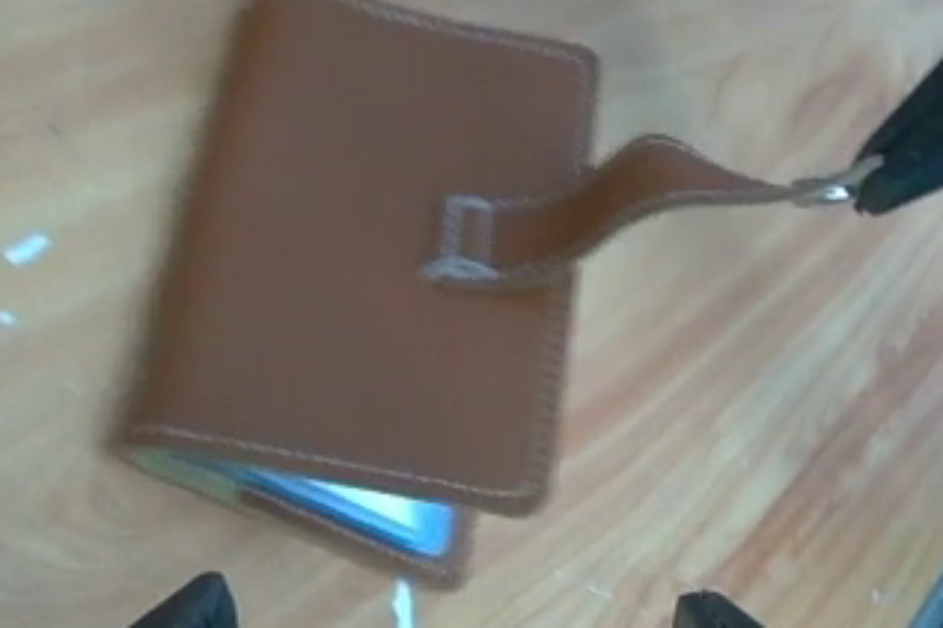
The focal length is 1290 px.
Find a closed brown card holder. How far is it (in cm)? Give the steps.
Position in the image: (370, 266)
Edge pixels: (334, 543), (536, 40)
Span in the image = √((536 − 334)² + (543 − 40)²) = 542 px
Real span ≈ 10.4 cm
Depth = focal length × real span / span in the image = 1290 × 10.4 / 542 = 24.8 cm
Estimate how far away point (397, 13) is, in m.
0.259
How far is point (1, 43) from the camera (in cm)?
22.1
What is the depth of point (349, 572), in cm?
25.6
